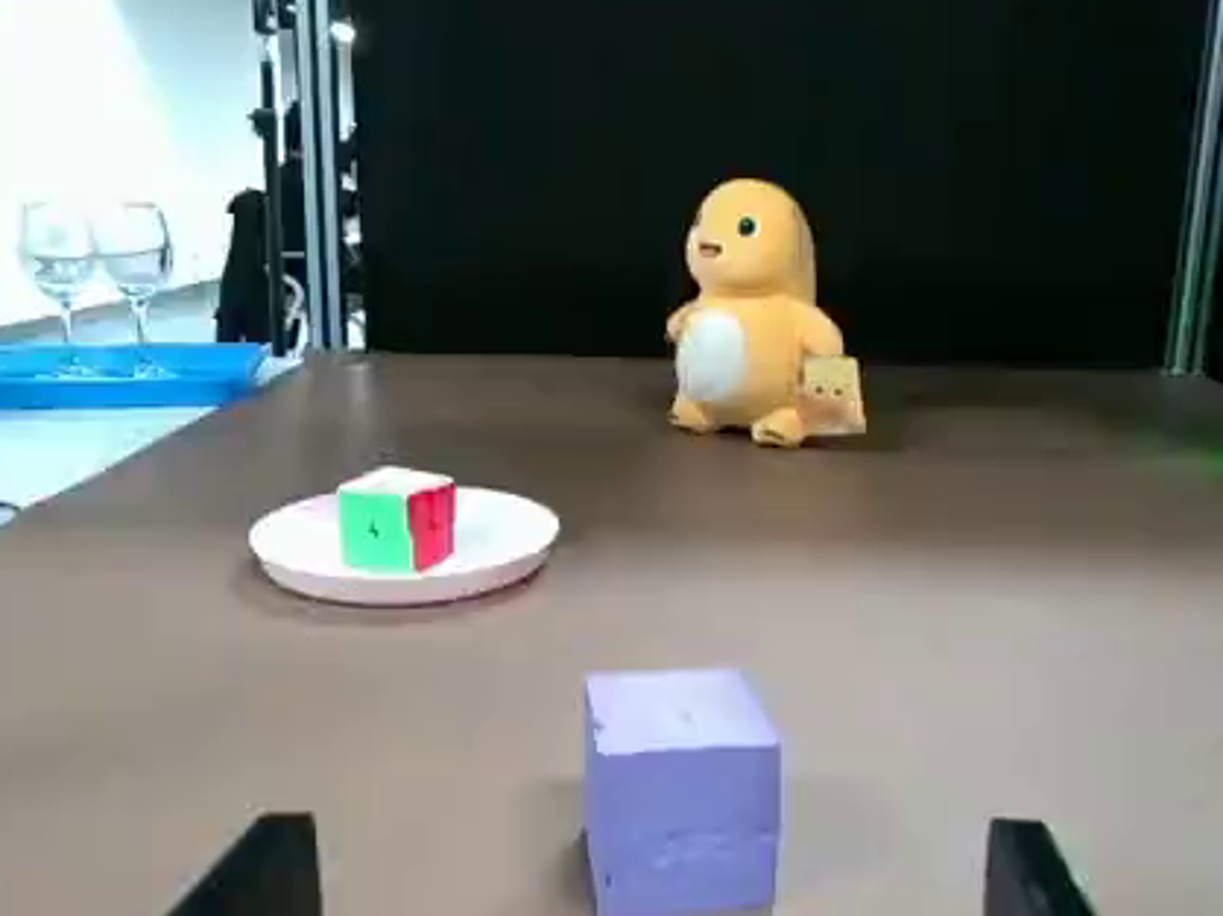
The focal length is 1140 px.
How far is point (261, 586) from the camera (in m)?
0.650
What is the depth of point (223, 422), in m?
1.070
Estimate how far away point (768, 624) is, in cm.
62.5
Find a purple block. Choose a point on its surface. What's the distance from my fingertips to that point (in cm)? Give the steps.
Where the fingertips would meet: pixel (658, 832), depth ~ 15.6 cm
Purple block: pixel (677, 741), depth ~ 36.3 cm
Forward = object depth - fingertip depth = 36.3 - 15.6 = 20.7 cm
Right of the fingertips ~ -0.5 cm
Down from the fingertips ~ 3.8 cm
Total distance = sqrt(forward**2 + right**2 + down**2) = sqrt(20.7**2 + (-0.5)**2 + 3.8**2) = 21.1 cm
